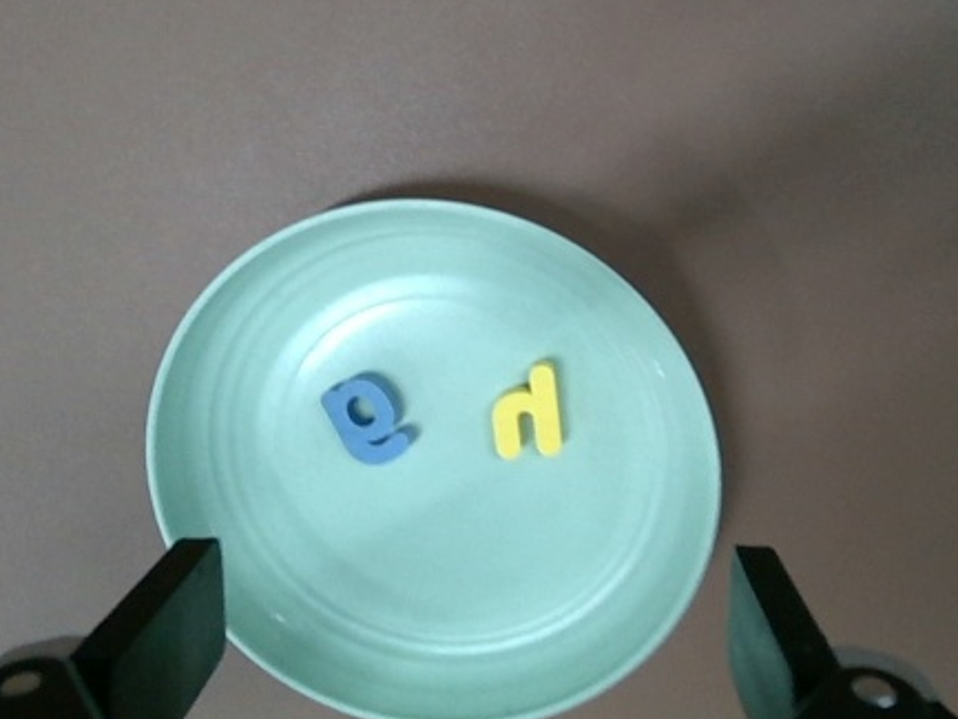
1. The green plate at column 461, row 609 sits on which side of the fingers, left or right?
left
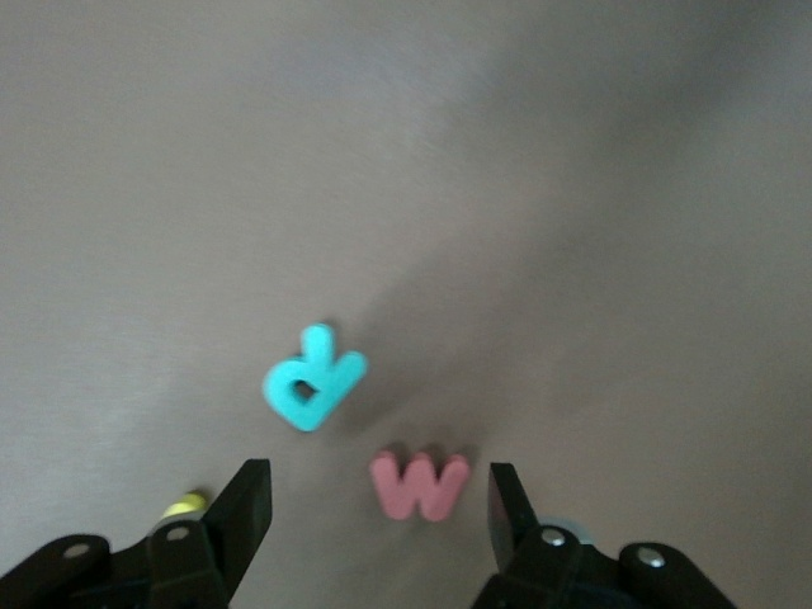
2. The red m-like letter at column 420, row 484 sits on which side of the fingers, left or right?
right
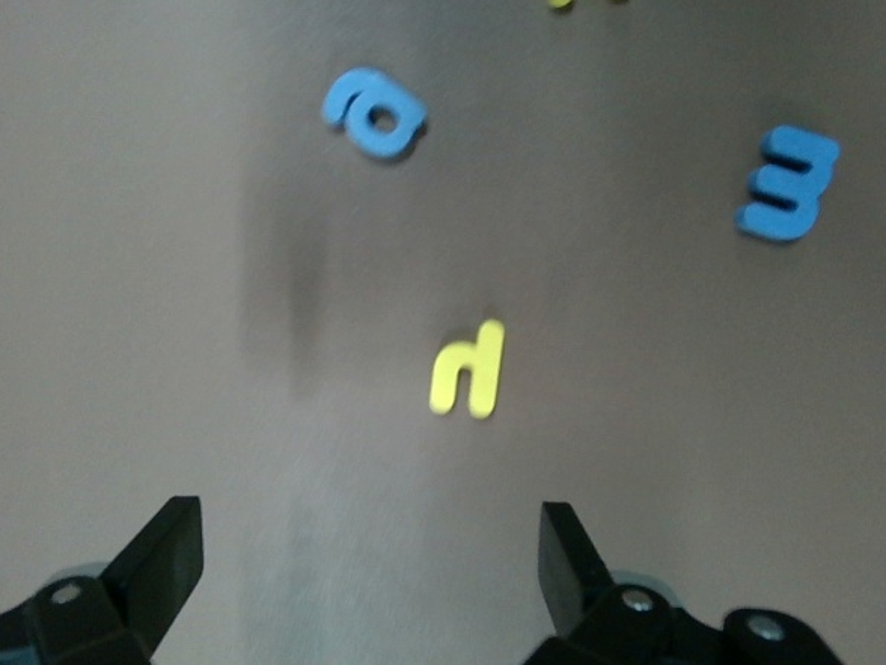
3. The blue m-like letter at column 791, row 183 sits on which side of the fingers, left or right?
right
